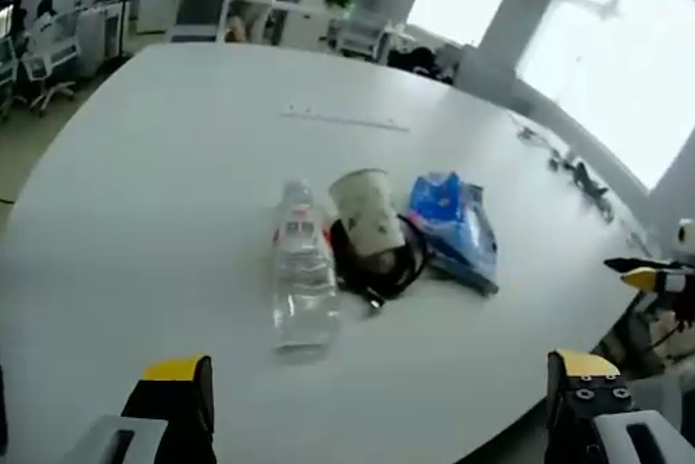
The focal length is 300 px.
Prompt: How much jaw opening does the paper cup require? Give it in millimetres.
Response: Maybe 53 mm.

Prompt: Of the bottle and the blue packet, which lies nearer to the camera?
Response: The bottle is in front.

Prompt: How long is the paper cup from one end to the other? Give it in millimetres.
Response: It measures roughly 82 mm.

